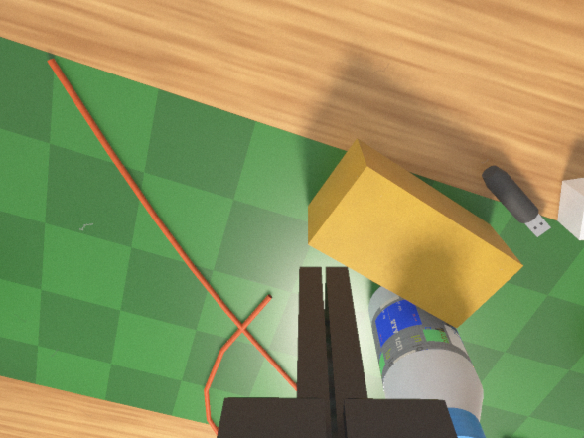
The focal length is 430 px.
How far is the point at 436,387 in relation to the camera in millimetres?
182

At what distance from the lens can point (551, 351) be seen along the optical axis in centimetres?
27.0

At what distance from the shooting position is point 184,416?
1.010 ft

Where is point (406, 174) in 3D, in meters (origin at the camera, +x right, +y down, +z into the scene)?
(0.056, -0.022, 0.209)

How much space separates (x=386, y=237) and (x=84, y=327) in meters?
0.20

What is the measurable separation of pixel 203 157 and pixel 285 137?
4.3cm

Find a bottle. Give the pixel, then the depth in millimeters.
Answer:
[428,366], 188 millimeters

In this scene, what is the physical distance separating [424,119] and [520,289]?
121 mm

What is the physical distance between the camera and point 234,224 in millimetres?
235

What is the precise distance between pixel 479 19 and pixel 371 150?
71 millimetres

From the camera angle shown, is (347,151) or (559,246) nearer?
(347,151)

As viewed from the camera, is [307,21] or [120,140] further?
[120,140]

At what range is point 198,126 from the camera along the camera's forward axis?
21.1 centimetres

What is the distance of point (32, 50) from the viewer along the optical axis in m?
0.20

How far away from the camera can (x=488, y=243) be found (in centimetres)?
19.0

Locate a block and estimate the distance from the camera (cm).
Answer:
[407,236], 18.9 cm

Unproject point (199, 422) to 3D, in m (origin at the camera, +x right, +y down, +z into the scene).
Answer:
(-0.068, 0.149, 0.311)

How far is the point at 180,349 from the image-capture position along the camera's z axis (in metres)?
0.28

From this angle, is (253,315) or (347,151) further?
(253,315)

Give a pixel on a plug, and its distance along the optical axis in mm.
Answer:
(514, 199), 210 mm
